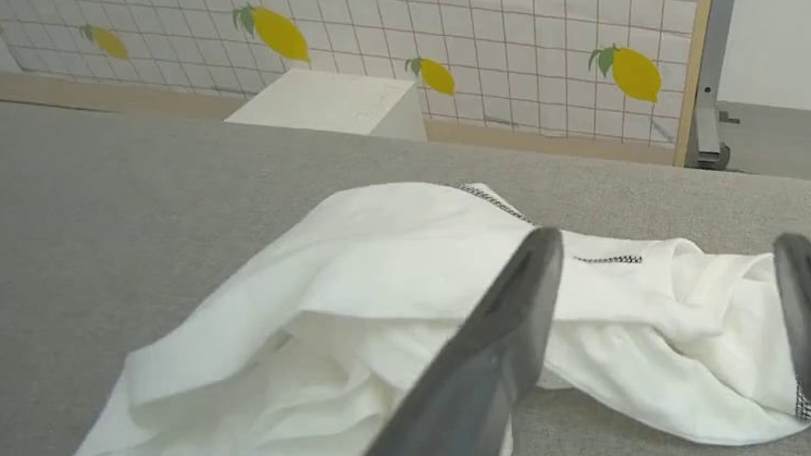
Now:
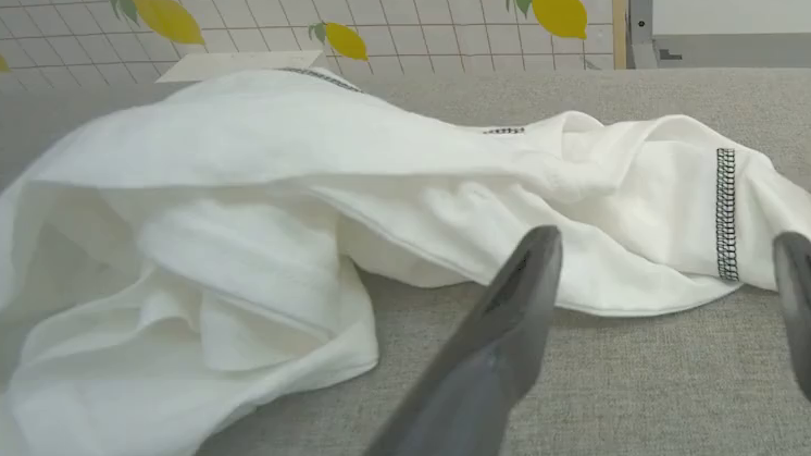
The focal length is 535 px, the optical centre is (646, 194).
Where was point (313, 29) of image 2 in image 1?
[410, 63]
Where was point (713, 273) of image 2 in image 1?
[790, 412]
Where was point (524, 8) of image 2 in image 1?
[604, 69]
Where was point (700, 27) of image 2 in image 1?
[762, 99]
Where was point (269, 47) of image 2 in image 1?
[366, 72]
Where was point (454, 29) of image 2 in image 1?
[536, 79]
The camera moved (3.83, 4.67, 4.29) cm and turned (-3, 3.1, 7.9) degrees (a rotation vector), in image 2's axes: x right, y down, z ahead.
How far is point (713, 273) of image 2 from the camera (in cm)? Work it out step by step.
In image 1: (790, 412)
Lens distortion: small
Without the rotation = (790, 412) rotated by (3, -3.1, -7.9) degrees = (783, 358)
Shift in y = 358 − 273 = 85 px
Pixels from centre = 358 − 194 = 164 px
Depth = (focal length × move down − pixels from centre × move ahead) ÷ shift = (535 × 4.67 − 164 × 4.29) ÷ 85 = (2498.45 − 703.56) ÷ 85 = 1794.89 ÷ 85 = 21.1 cm
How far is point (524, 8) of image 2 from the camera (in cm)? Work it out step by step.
In image 1: (604, 69)
Lens distortion: small
Without the rotation = (604, 69) rotated by (3, -3.1, -7.9) degrees = (555, 47)
Shift in y = 47 − 8 = 39 px
Pixels from centre = 47 − 194 = -147 px
Depth = (focal length × move down − pixels from centre × move ahead) ÷ shift = (535 × 4.67 − (-147) × 4.29) ÷ 39 = (2498.45 − (-630.63)) ÷ 39 = 3129.08 ÷ 39 = 80.2 cm
